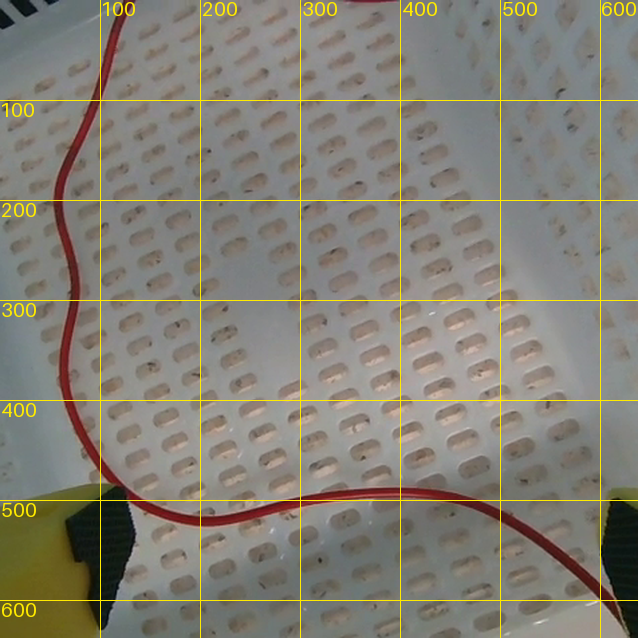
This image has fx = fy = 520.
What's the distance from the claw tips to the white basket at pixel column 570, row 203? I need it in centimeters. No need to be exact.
11 cm
